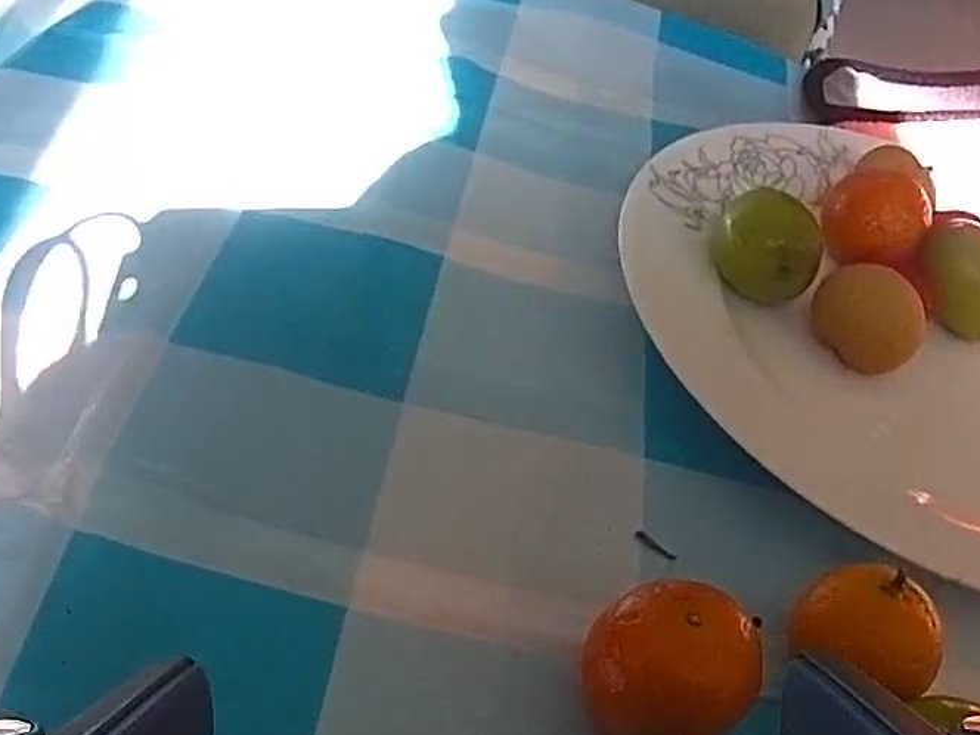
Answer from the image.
1.7 centimetres wide hole, the green fruit at (765, 242) pass or not
True or false?
False.

The green fruit at (765, 242) from the orange at (675, 648), distance? (in cm)
13.2 centimetres.

Of the green fruit at (765, 242) and the orange at (675, 648), which lies nearer to the camera?
The orange.

